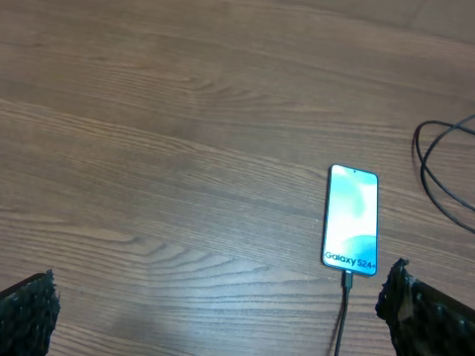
How far sideways must you move the gripper to be aligned with the phone at (351, 225)? Report lengths in millimeters. No need to be exact. Digits only. Positive means right. 202
Going 220 mm along the direction the fingers point: short of the phone at (351, 225) still? yes
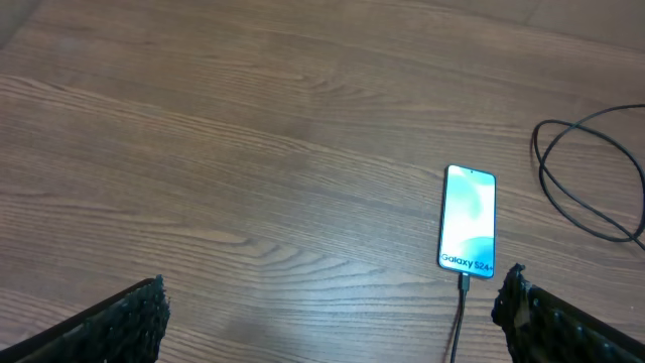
How far sideways must you move the gripper to be aligned with the phone at (467, 242)? Report lengths in millimeters. No need to be exact. Digits only. Positive means right. 198
Going 440 mm along the direction the fingers point: short of the phone at (467, 242) still? no
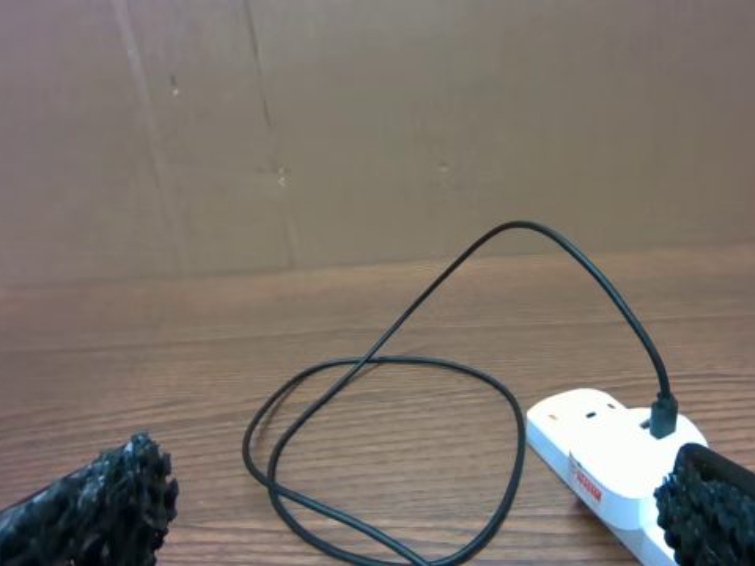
How far sideways must you move the gripper to be aligned with the white adaptor at (592, 439)? Report lengths in millimeters. No need to be exact. Digits only. Count right as positive. 85
Going 80 mm along the direction the fingers point: short of the white adaptor at (592, 439) still? yes
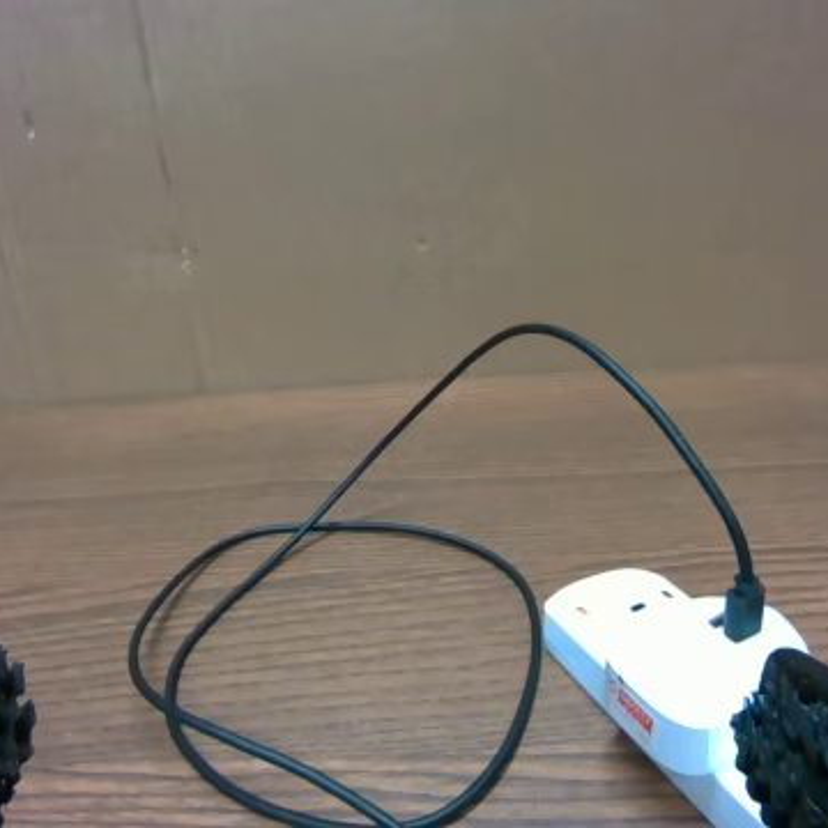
How far sideways must you move the gripper to be aligned with the white adaptor at (640, 645)? Report lengths in millimeters. No need to be exact. Digits only. Positive means right. 88
Going 90 mm along the direction the fingers point: short of the white adaptor at (640, 645) still? yes
